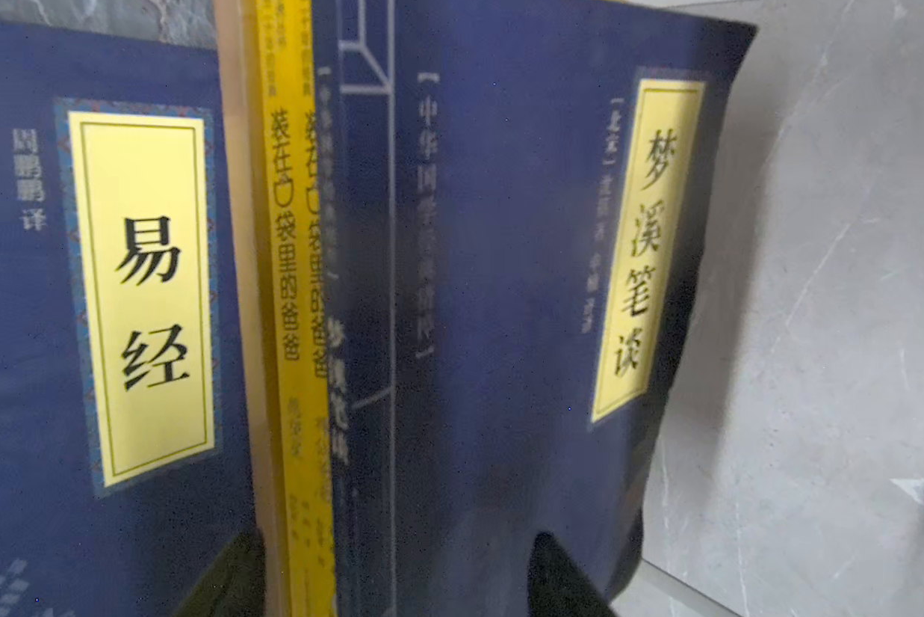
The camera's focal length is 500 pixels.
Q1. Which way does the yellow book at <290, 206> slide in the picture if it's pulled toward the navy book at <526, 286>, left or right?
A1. Right.

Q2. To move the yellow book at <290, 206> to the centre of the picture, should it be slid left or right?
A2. Right.

